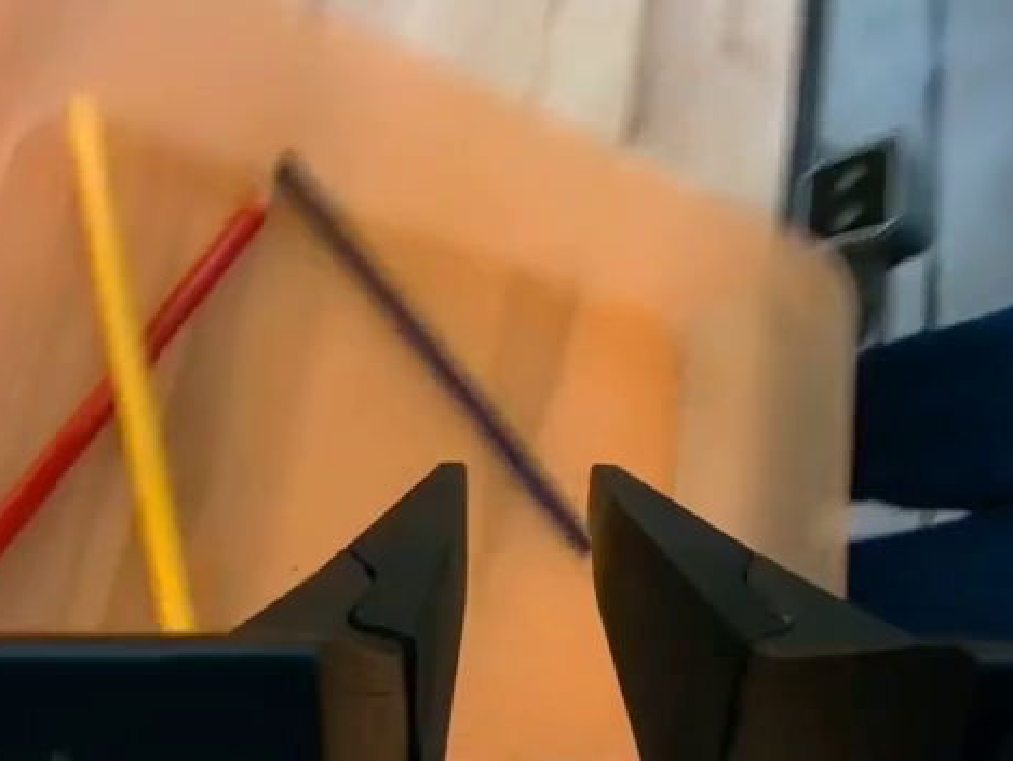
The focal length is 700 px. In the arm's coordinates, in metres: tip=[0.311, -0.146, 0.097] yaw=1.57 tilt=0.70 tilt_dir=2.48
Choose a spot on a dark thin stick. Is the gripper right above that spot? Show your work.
Dark thin stick: at (294, 184)
Spot straight below the gripper: (342, 504)
Error right in the image ≈ -0.018 m
Error up in the image ≈ 0.095 m
Image right, in the arm's axes = (cos(yaw), sin(yaw)) = (cos(1.57), sin(1.57)) = (0.001, 1.000)
Image up, in the arm's axes = (-sin(yaw), cos(yaw)) = (-1.000, 0.001)
Move = error right * image right + error up * image up = -0.018 * (0.001, 1.000) + 0.095 * (-1.000, 0.001) = (-0.095, -0.018) m
Goal = tip + move = (0.311, -0.146) + (-0.095, -0.018) = (0.216, -0.164) m
Distance to move = sqrt((-0.095)^2 + (-0.018)^2) = 0.097 m
Lined up (within 0.02 m)? 0.097 >= 0.02, so no
